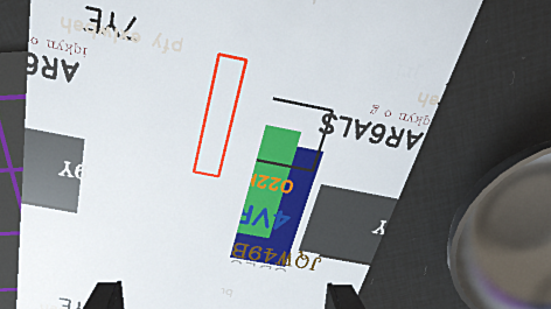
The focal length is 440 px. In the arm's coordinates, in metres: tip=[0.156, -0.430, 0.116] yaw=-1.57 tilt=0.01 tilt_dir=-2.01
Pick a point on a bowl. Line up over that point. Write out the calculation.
Bowl: at (528, 238)
Spot straight below the gripper: (222, 162)
Offset right in the picture ≈ 0.179 m
Offset up in the picture ≈ -0.048 m
Picture right, in the arm's axes = (cos(yaw), sin(yaw)) = (cos(-1.57), sin(-1.57)) = (0.001, -1.000)
Picture up, in the arm's axes = (-sin(yaw), cos(yaw)) = (1.000, 0.001)
Move = offset right × picture right + offset up × picture up = 0.179 × (0.001, -1.000) + (-0.048) × (1.000, 0.001) = (-0.048, -0.179) m
Goal = tip + move = (0.156, -0.430) + (-0.048, -0.179) = (0.108, -0.609) m
Distance to move = √((-0.048)² + (-0.179)²) = 0.185 m
Lined up to begin with (within 0.02 m)? 0.185 ≥ 0.02, so no
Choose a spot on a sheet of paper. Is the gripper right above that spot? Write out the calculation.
Sheet of paper: at (228, 92)
Spot straight below the gripper: (222, 162)
Offset right in the picture ≈ 0.002 m
Offset up in the picture ≈ 0.040 m
Picture right, in the arm's axes = (cos(yaw), sin(yaw)) = (cos(-1.57), sin(-1.57)) = (0.001, -1.000)
Picture up, in the arm's axes = (-sin(yaw), cos(yaw)) = (1.000, 0.001)
Move = offset right × picture right + offset up × picture up = 0.002 × (0.001, -1.000) + 0.040 × (1.000, 0.001) = (0.040, -0.002) m
Goal = tip + move = (0.156, -0.430) + (0.040, -0.002) = (0.196, -0.432) m
Distance to move = √(0.040² + (-0.002)²) = 0.040 m
Lined up (within 0.02 m)? 0.040 ≥ 0.02, so no
